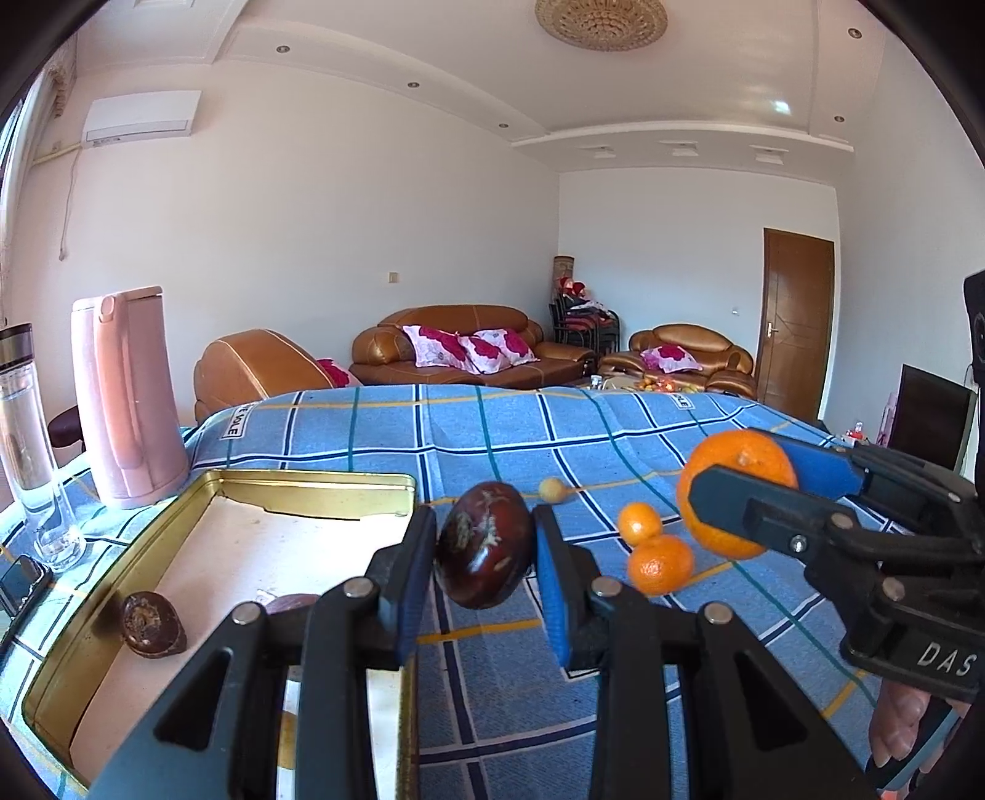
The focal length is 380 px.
Q1. If the chestnut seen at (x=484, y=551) is tapped gently on its right side as the camera sees it, so it shifts a bit, are the smaller oval orange fruit seen at (x=638, y=523) and the chestnut further apart or closer together afterwards?
A1. further apart

Q2. Would the smaller oval orange fruit seen at (x=638, y=523) take up more of the picture if it were relocated to the chestnut's position?
A2. yes

Q3. If the smaller oval orange fruit seen at (x=638, y=523) were pushed toward the right edge of the photo, would it get horizontally farther from the chestnut?
A3. yes

Q4. Someone says the smaller oval orange fruit seen at (x=638, y=523) is farther from the camera than the chestnut. Are they right?
A4. yes

